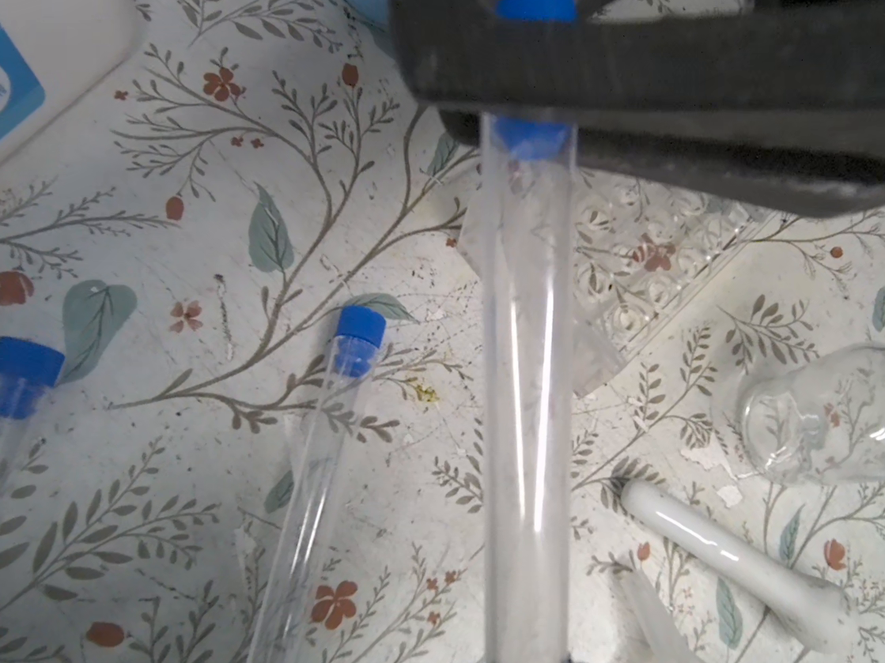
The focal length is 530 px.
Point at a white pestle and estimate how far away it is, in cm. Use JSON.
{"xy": [732, 551], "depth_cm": 19.6}
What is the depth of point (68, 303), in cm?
17.0
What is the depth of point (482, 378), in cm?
20.1
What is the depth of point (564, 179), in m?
0.085
